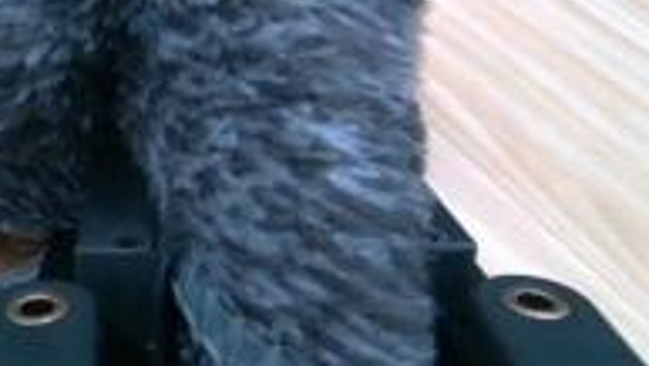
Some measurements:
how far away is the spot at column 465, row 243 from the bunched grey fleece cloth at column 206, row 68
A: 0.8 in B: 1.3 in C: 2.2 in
B
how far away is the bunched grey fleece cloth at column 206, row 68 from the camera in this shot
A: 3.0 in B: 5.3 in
A
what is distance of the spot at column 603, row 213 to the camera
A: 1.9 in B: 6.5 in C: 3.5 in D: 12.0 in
D
